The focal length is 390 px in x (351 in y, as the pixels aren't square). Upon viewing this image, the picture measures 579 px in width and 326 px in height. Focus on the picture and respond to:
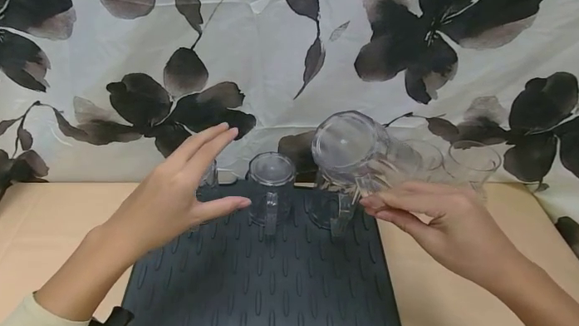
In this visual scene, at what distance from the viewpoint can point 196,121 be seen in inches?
24.95

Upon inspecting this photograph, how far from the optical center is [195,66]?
21.30 inches

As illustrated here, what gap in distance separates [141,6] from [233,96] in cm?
20.7

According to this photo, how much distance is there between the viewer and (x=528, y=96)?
64.3cm

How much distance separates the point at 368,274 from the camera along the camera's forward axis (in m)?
0.638

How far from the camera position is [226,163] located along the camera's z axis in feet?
2.306

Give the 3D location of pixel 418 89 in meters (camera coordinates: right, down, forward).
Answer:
(0.194, -0.125, 0.616)

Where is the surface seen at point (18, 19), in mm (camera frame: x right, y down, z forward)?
(-378, -222, 490)

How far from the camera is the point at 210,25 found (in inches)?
19.20

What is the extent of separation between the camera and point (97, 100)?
546 mm

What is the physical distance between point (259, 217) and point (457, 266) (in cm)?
37.5

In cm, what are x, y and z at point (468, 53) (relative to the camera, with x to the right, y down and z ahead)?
(24.7, -17.1, 56.9)

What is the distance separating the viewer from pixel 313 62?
0.557 m

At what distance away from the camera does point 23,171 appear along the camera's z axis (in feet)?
2.292

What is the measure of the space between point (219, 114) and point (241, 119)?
36 millimetres

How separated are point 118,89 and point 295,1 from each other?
0.283m
